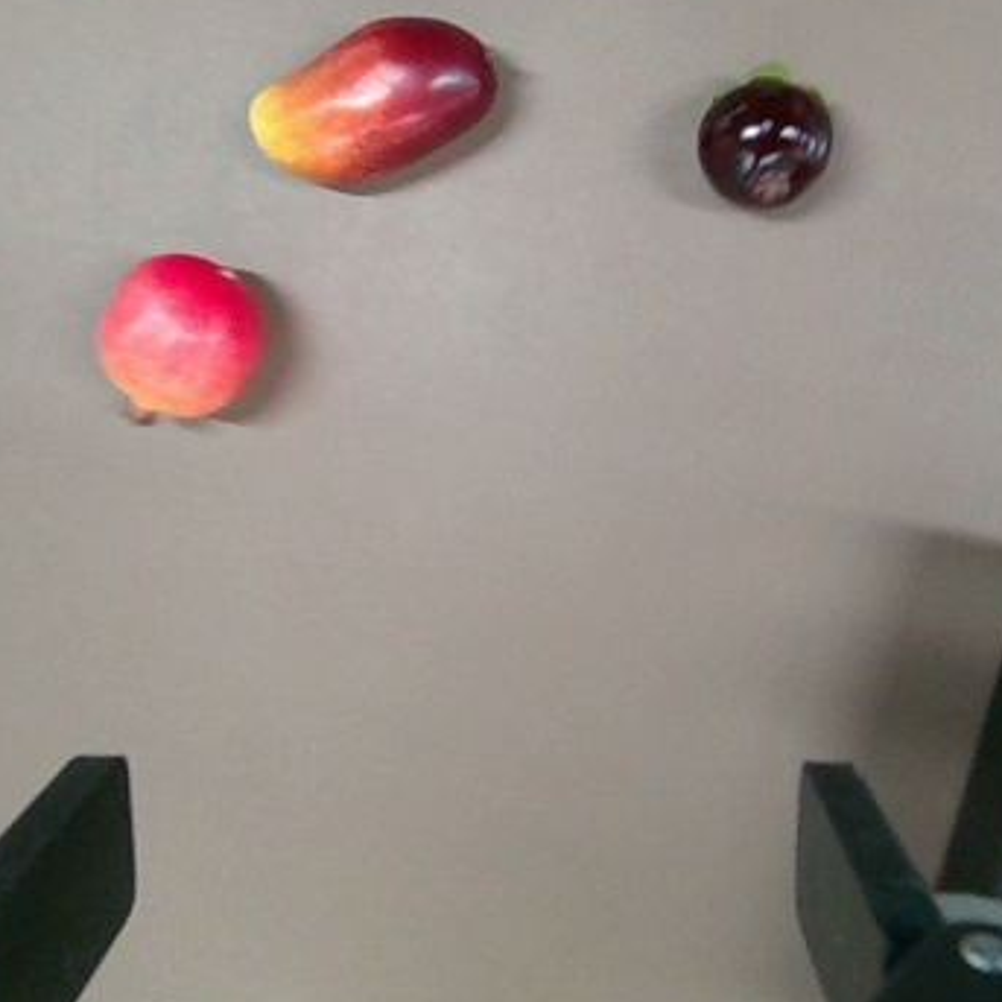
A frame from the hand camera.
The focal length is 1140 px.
When a scanner sweeps this picture from top to bottom, does it reach the red fruit at (179, 337) earlier than the dark fruit at (766, 141)?
A. yes B. no
B
After turning the printed photo 180 degrees, which side of the red fruit at (179, 337) is the mango on, right or left?
A. right B. left
B
Which way does the dark fruit at (766, 141) slide in the picture if it's pulled toward the mango, right or left?
A. right B. left
B
Someone meant to say 'the right one' of the red fruit at (179, 337) and the dark fruit at (766, 141), as the camera sees them, but said 'the left one' by mistake. Which did they intend, the dark fruit at (766, 141) or the red fruit at (179, 337)?
A. the dark fruit B. the red fruit
A
